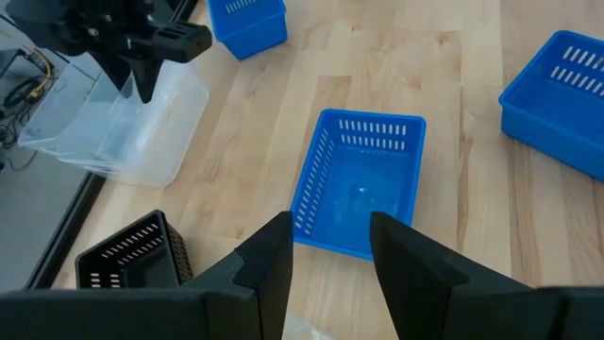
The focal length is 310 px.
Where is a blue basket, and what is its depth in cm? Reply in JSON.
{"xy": [363, 184], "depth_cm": 35.2}
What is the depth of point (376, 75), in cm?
41.8
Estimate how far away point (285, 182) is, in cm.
38.2
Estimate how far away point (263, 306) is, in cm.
6.2
